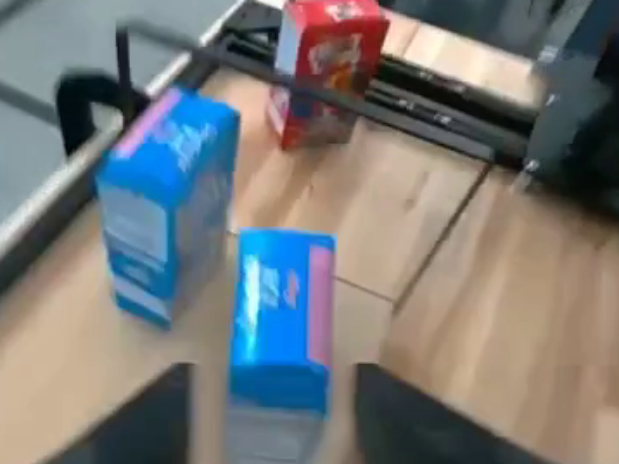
The estimate for the length of the blue box at <166, 170> is five inches.
The distance from the camera to the red box at <332, 23> is sixteen inches.
